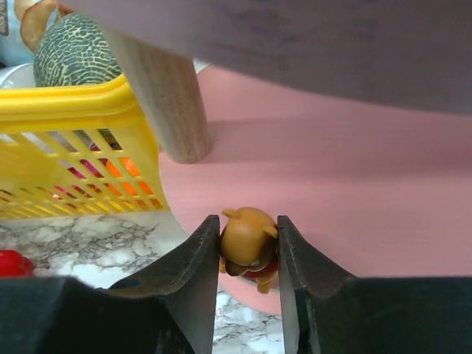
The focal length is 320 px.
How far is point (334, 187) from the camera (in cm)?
18.3
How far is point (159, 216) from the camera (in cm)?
37.9
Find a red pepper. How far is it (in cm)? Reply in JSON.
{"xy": [15, 265], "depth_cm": 31.2}
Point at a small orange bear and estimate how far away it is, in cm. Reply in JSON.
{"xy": [250, 233], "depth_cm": 13.1}
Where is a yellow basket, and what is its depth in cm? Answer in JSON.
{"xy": [60, 170], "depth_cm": 24.8}
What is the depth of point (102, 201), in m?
0.33
